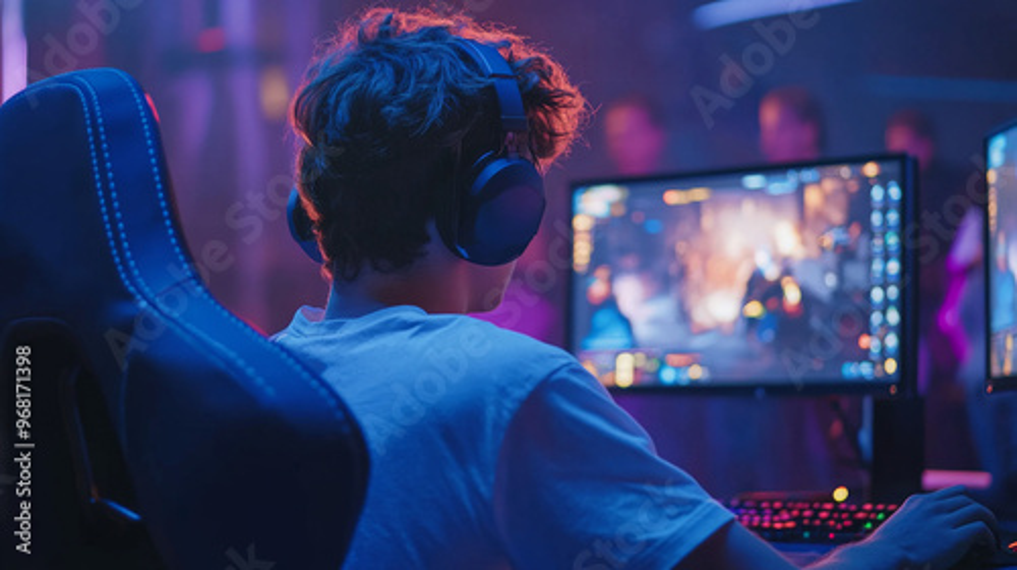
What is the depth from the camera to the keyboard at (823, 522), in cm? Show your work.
Edges: (727, 506), (892, 514)
Actual size parallel to the image plane ≈ 18.1 cm
Size in pixels = √((892 - 727)² + (514 - 506)²) = 165 px
Focal length ≈ 1020 px
Depth = focal length × actual size / size in pixels = 1020 × 18.1 / 165 = 111.9 cm
